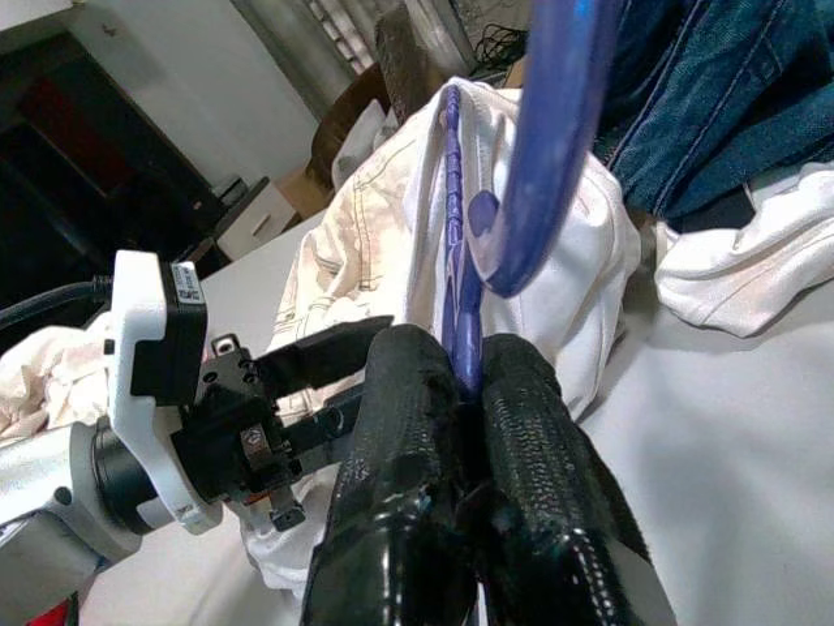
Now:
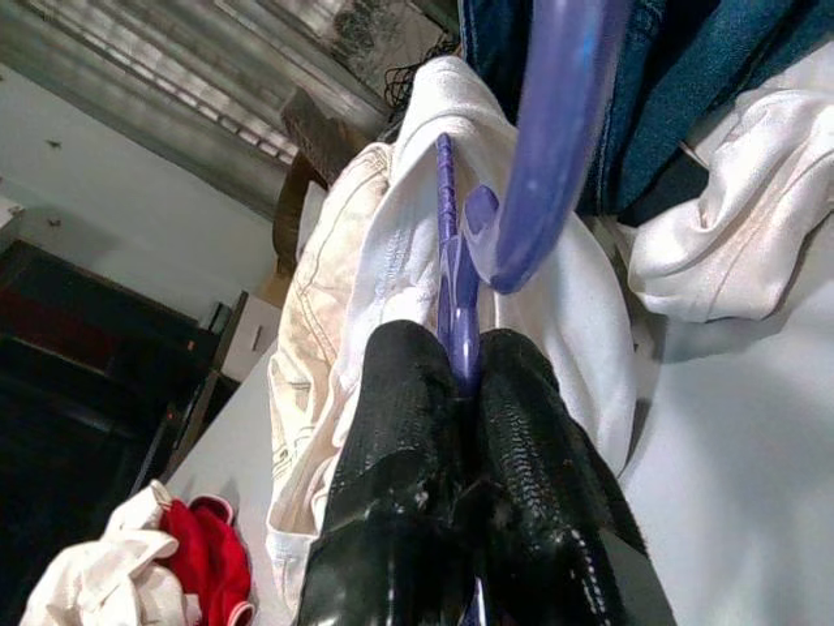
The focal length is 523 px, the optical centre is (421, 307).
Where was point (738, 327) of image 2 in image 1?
[721, 338]
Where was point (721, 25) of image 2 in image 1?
[821, 100]
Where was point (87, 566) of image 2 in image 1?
[71, 347]
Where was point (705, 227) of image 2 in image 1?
[736, 250]
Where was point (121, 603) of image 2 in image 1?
[94, 387]
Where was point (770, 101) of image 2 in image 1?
[829, 175]
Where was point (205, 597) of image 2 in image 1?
hidden
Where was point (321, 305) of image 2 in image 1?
[372, 204]
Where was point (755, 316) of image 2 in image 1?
[739, 333]
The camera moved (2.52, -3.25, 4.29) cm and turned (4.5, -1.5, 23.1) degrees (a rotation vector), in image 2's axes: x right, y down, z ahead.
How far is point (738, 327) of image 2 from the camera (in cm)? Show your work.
In image 1: (721, 338)
Lens distortion: small
With the camera's turn undone = (721, 338) rotated by (-4.5, 1.5, -23.1) degrees = (735, 254)
Disparity in y = 254 - 327 = -73 px
Pixels from centre = 254 - 307 = -53 px
Depth = (focal length · move down - pixels from centre · move ahead) / disparity = (523 · (-3.25) - (-53) · 4.29) / (-73) = (-1699.75 - (-227.37)) / (-73) = -1472.38 / (-73) = 20.2 cm
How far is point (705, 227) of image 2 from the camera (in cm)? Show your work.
In image 1: (736, 250)
Lens distortion: small
With the camera's turn undone = (736, 250) rotated by (-4.5, 1.5, -23.1) degrees = (710, 168)
Disparity in y = 168 - 227 = -59 px
Pixels from centre = 168 - 307 = -139 px
Depth = (focal length · move down - pixels from centre · move ahead) / disparity = (523 · (-3.25) - (-139) · 4.29) / (-59) = (-1699.75 - (-596.31)) / (-59) = -1103.44 / (-59) = 18.7 cm
